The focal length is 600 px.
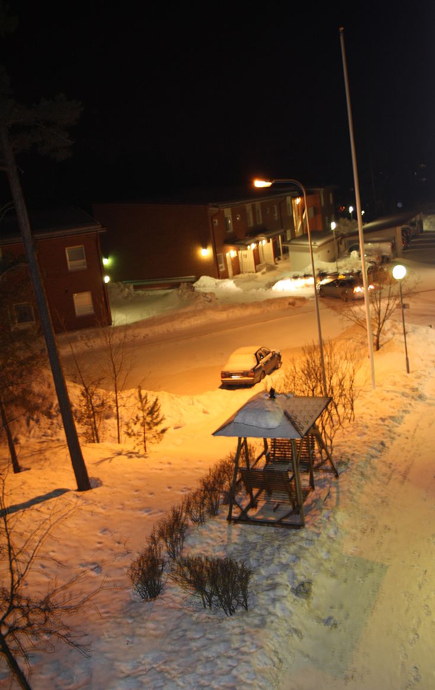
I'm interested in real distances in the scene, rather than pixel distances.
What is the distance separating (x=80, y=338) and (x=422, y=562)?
24.6 metres

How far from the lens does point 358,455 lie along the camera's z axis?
1270cm

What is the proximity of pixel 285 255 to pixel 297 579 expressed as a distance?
49.4 metres

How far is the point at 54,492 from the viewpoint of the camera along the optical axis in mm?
12273

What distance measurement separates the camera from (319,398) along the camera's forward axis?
1180cm

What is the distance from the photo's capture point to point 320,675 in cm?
680

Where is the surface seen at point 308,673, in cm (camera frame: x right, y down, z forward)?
(104, 375, 680)

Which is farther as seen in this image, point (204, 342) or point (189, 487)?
point (204, 342)

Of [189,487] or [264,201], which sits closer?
[189,487]

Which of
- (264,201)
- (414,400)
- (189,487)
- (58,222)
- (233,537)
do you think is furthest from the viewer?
(264,201)

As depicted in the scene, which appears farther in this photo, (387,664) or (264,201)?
(264,201)

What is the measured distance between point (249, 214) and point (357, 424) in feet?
124

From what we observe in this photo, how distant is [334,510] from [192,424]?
30.5 ft

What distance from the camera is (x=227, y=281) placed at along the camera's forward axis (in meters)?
43.7

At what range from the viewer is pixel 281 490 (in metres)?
9.94

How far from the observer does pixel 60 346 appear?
30609 millimetres

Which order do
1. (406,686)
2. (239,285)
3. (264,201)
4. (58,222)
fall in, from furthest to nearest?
(264,201) → (239,285) → (58,222) → (406,686)

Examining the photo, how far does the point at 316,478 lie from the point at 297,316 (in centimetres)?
2162

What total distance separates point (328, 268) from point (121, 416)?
30569 millimetres

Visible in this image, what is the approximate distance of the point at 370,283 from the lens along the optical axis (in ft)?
111

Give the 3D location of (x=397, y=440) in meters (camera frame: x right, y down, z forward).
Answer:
(4.18, 2.21, 13.80)

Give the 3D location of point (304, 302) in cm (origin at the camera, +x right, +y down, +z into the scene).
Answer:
(529, -258, 3603)

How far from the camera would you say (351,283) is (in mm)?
35594
